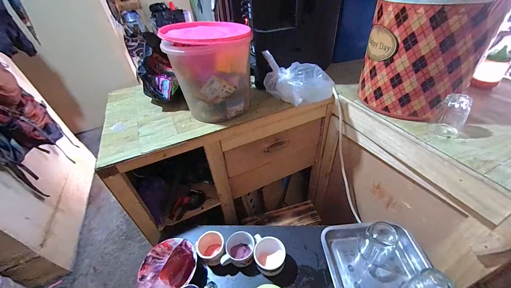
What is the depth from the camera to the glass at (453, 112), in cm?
55.2
